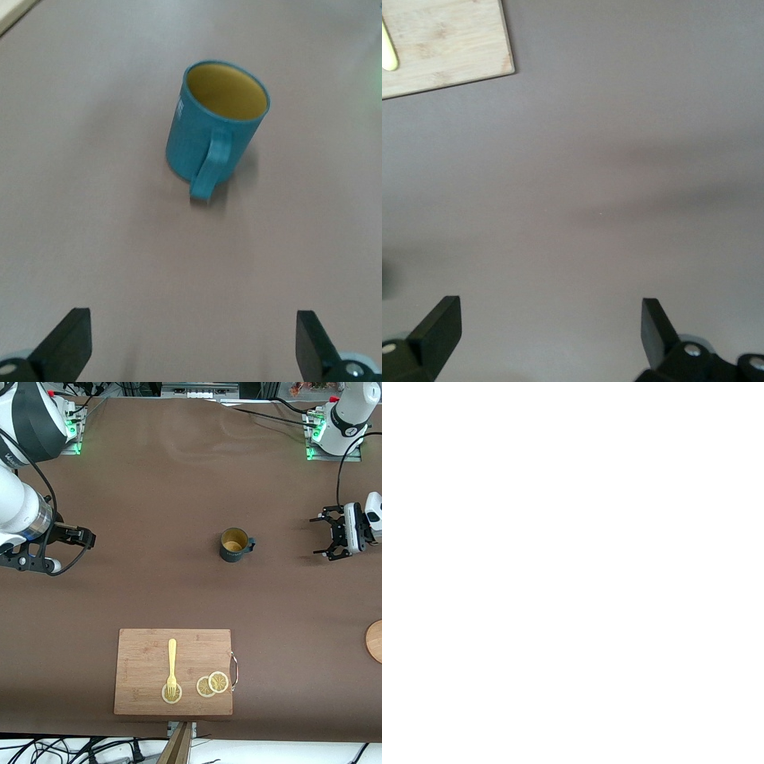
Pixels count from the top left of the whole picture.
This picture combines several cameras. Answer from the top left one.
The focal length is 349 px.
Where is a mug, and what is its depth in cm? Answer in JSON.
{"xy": [214, 132], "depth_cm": 28.7}
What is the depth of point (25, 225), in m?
0.273
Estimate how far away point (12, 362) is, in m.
0.105
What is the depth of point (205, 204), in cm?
34.1
